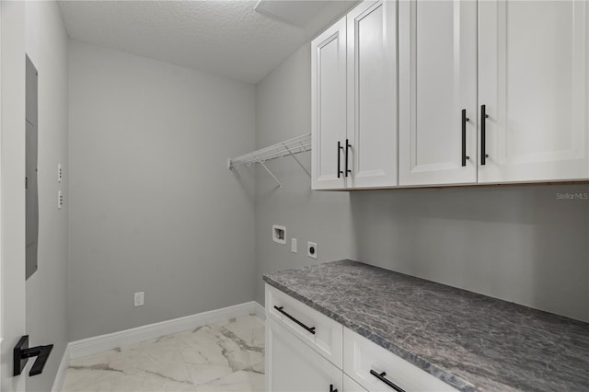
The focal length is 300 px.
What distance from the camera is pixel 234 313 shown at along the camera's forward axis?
302cm

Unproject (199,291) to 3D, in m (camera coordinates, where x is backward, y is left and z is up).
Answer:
(-2.86, 0.92, -0.92)

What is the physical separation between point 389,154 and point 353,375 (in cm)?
88

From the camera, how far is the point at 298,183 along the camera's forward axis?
8.21ft

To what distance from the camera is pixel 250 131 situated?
316 centimetres

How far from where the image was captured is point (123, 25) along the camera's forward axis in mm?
2125

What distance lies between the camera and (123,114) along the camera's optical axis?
2500 mm

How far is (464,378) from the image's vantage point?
72cm

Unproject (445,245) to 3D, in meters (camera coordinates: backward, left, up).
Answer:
(-1.42, -0.73, -0.24)

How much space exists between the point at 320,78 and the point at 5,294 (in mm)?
1599

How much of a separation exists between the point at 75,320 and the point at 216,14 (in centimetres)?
253

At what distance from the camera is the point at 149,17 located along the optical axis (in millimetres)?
2039

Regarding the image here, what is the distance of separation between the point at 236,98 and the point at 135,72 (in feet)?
3.03

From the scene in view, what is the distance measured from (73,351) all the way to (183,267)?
0.99 metres

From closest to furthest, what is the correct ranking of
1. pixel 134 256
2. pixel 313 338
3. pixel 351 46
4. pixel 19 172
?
pixel 19 172, pixel 313 338, pixel 351 46, pixel 134 256

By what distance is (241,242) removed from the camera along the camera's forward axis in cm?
310

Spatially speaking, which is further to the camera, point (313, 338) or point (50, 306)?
point (50, 306)

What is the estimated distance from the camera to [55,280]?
184 cm

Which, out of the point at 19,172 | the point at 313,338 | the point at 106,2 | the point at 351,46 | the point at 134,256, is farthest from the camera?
the point at 134,256

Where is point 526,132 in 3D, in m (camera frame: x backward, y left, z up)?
(-0.88, -0.69, 0.19)

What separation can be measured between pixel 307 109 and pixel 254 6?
2.62 feet
